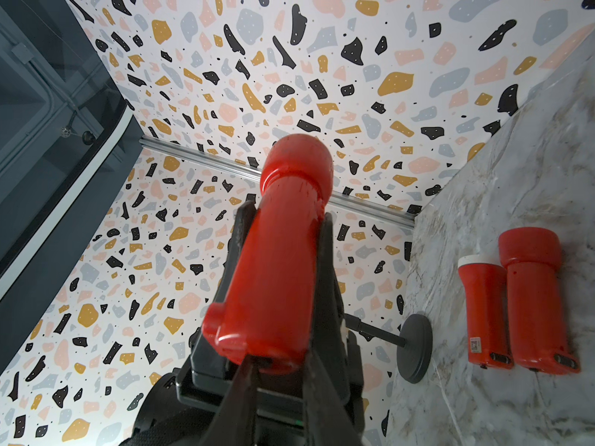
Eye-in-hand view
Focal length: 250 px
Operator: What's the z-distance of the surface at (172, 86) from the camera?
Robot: 646 millimeters
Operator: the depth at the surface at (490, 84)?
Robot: 422 millimeters
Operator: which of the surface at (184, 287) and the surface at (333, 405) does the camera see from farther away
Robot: The surface at (184, 287)
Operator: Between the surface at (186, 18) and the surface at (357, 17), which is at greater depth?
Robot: The surface at (186, 18)
